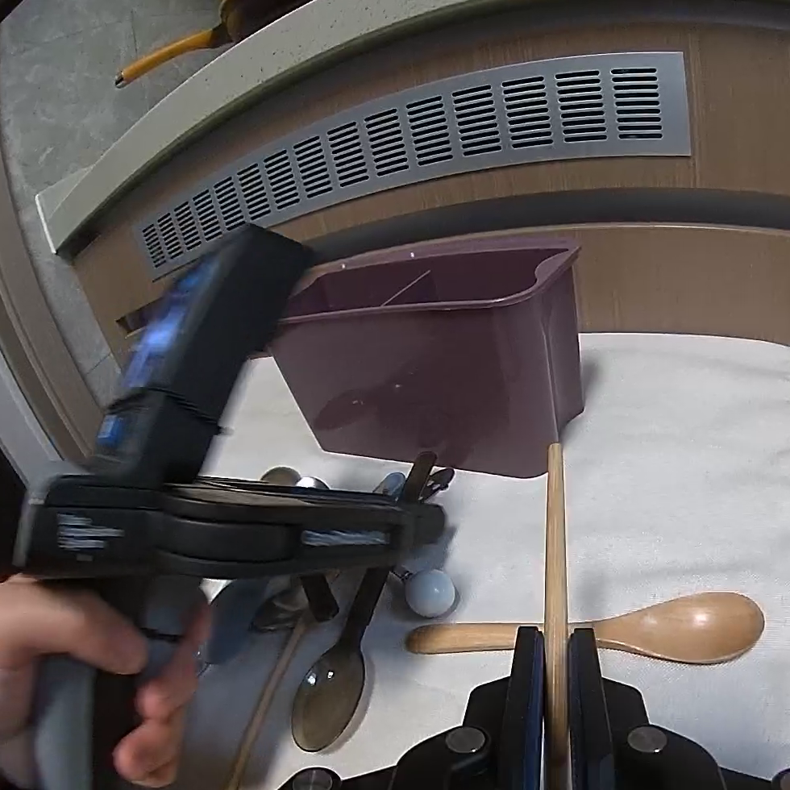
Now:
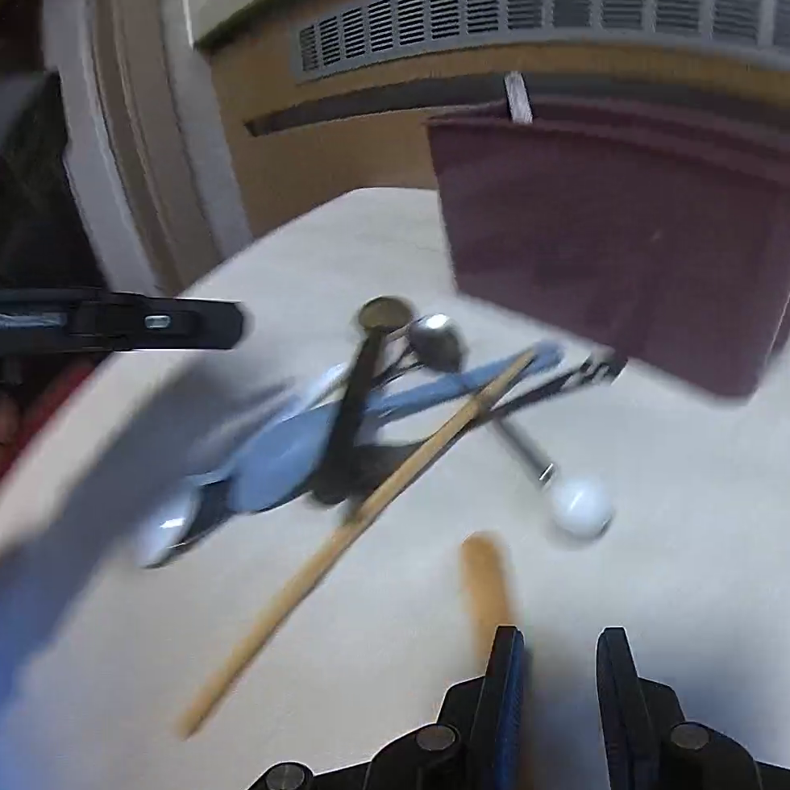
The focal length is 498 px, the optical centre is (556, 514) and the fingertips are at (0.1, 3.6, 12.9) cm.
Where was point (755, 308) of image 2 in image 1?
[526, 397]
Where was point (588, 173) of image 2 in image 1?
[378, 342]
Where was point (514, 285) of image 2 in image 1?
[361, 434]
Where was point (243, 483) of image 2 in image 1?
[202, 648]
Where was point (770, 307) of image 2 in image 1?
[541, 390]
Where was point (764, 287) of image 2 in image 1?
[527, 377]
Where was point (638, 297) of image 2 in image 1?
[446, 421]
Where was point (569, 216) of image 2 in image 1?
[378, 376]
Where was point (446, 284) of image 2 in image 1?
[313, 444]
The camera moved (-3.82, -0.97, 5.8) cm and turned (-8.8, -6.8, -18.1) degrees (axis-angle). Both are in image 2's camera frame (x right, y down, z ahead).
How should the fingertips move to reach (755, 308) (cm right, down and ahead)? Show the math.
Match in image 1: (526, 397)
Lens distortion: too large to triangulate
Depth by eye ≈ 15.7 cm
Right of the camera ≈ 7.1 cm
Down from the camera ≈ -7.4 cm
Offset = (right, down, depth) − fingertips = (7.1, -7.4, 15.7) − (0.1, 3.6, 12.9) = (7.0, -11.0, 2.8) cm
Between the fingers? no
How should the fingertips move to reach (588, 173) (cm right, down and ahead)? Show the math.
Match in image 1: (378, 342)
Lens distortion: too large to triangulate
Depth by eye ≈ 15.5 cm
Right of the camera ≈ 1.2 cm
Down from the camera ≈ -12.8 cm
Offset = (right, down, depth) − fingertips = (1.2, -12.8, 15.5) − (0.1, 3.6, 12.9) = (1.1, -16.4, 2.6) cm
Between the fingers? no
